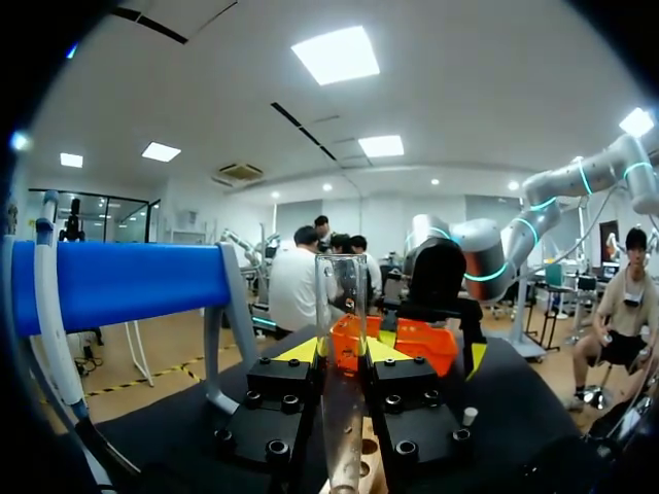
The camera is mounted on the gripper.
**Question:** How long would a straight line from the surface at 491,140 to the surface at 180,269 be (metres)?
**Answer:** approx 3.43 m

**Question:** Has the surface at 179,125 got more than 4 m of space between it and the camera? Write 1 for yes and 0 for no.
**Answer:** 0

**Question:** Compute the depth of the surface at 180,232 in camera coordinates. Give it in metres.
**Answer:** It's roughly 3.53 m from the lens.

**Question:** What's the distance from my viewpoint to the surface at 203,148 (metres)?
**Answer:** Looks like 2.58 m.

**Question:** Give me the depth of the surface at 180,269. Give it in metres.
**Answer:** 0.18 m, roughly.

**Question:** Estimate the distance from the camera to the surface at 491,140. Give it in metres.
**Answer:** The camera is 2.17 m from the surface at 491,140.

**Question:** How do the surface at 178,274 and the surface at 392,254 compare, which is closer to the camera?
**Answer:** It's the surface at 178,274.

